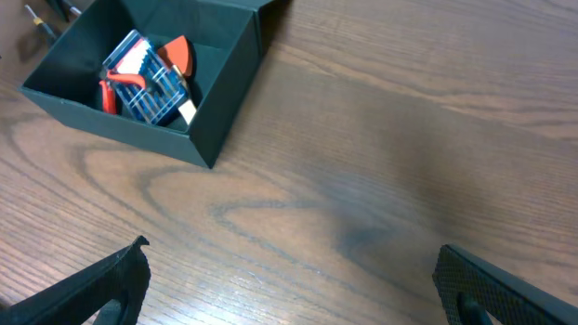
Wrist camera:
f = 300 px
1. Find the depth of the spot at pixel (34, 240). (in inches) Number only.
12.5
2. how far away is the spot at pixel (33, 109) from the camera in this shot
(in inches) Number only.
15.4
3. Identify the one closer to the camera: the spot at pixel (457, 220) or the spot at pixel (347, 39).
spot at pixel (457, 220)
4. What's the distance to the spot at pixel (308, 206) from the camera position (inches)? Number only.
13.0
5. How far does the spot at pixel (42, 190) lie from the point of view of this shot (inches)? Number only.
13.5
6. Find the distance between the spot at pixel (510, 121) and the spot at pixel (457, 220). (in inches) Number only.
6.3
